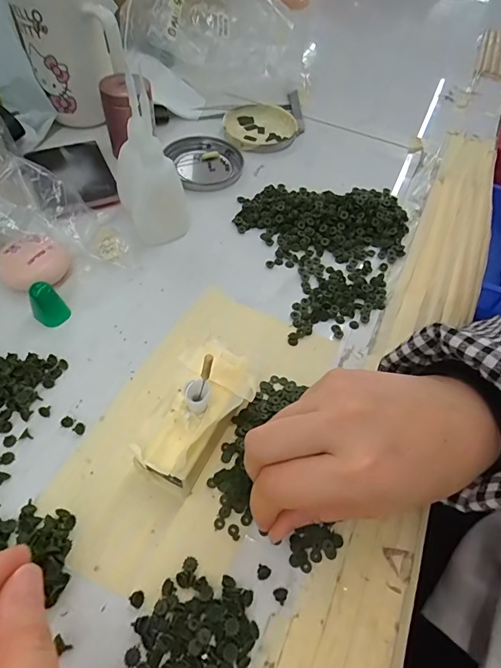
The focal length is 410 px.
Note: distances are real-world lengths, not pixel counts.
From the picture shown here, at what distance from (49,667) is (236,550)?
0.106m

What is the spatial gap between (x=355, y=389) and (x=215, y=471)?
99 millimetres

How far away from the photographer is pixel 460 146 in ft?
1.586

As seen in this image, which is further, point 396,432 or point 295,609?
point 295,609

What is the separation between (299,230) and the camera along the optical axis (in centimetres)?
35.5

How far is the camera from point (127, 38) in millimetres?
453

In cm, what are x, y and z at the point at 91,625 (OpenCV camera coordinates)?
(-7.5, 13.8, 19.6)

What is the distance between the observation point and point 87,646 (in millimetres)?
191

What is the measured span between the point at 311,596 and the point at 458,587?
199mm

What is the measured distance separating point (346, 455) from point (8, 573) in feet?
0.445

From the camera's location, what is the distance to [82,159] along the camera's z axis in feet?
1.297

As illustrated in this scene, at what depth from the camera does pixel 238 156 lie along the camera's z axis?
0.426 metres

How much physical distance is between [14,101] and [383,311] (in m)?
0.405

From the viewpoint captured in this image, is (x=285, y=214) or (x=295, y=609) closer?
(x=295, y=609)

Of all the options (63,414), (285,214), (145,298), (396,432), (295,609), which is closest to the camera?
(396,432)

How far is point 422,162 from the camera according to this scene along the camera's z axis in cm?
45.4

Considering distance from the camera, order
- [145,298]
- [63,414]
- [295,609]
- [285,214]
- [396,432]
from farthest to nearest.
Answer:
[285,214]
[145,298]
[63,414]
[295,609]
[396,432]

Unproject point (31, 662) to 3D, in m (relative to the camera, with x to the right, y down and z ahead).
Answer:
(-0.067, 0.101, 0.128)

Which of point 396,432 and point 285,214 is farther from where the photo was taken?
point 285,214

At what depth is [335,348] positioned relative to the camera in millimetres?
299

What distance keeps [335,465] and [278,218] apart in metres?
0.245

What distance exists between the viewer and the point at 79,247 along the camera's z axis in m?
0.317

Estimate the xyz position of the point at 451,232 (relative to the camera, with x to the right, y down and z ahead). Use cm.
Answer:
(18.0, -9.1, 37.1)
